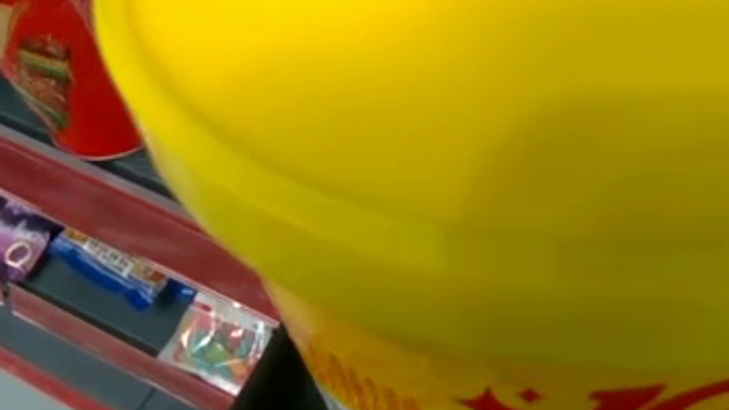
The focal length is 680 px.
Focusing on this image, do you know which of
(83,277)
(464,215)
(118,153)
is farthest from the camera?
(83,277)

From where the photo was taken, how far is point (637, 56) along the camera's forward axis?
0.048 meters

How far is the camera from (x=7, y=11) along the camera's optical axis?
0.294 meters

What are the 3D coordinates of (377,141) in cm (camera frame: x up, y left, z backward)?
(0.4, -0.1, -4.6)

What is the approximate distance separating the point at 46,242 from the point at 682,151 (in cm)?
91.0

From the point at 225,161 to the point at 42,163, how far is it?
1.249ft

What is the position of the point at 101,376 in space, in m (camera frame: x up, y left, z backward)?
(-0.293, 0.440, -1.203)

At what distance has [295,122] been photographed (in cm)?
4.8

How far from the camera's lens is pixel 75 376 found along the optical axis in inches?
47.65

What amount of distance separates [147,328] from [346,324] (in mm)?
783

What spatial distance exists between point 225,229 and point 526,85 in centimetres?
2.3

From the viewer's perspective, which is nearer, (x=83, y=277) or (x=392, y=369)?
(x=392, y=369)

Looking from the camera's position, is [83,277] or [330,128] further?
[83,277]

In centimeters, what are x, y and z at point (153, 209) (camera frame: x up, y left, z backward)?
(-0.3, 10.4, -35.8)

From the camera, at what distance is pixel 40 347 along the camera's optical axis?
1252 millimetres

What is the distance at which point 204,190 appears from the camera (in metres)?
0.047

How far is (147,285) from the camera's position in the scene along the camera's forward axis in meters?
0.792

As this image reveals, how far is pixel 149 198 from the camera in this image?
14.09 inches

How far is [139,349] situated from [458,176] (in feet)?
2.591

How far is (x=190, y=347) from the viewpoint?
0.756 metres

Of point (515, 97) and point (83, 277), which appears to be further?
point (83, 277)

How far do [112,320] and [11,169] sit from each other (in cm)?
42.7

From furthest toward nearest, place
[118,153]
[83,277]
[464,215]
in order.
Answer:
1. [83,277]
2. [118,153]
3. [464,215]
